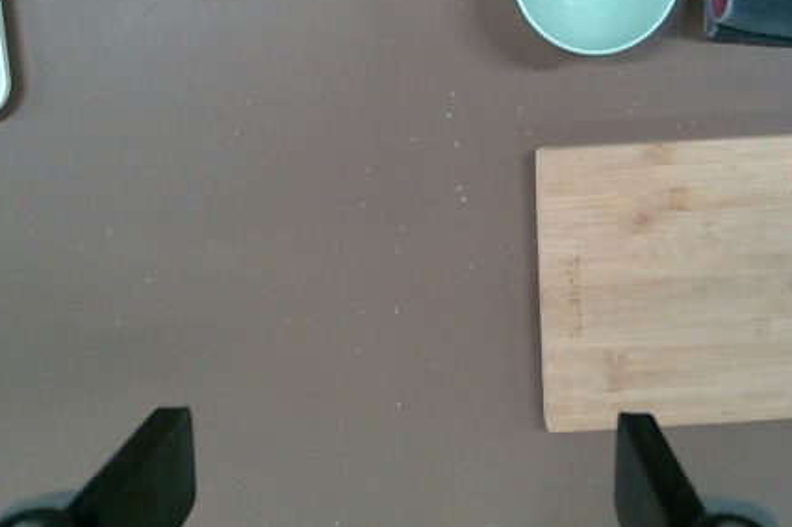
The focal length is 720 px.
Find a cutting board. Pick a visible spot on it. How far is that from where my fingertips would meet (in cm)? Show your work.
Where the fingertips would meet: at (411, 429), depth ~ 16.4 cm
Cutting board: at (683, 249), depth ~ 57.1 cm
Forward = object depth - fingertip depth = 57.1 - 16.4 = 40.7 cm
Right of the fingertips ~ 18.9 cm
Down from the fingertips ~ 0.5 cm
Distance = sqrt(forward**2 + right**2 + down**2) = sqrt(40.7**2 + 18.9**2 + 0.5**2) = 44.9 cm
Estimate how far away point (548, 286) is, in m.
0.58
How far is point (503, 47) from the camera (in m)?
0.56
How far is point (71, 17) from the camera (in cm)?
55.5
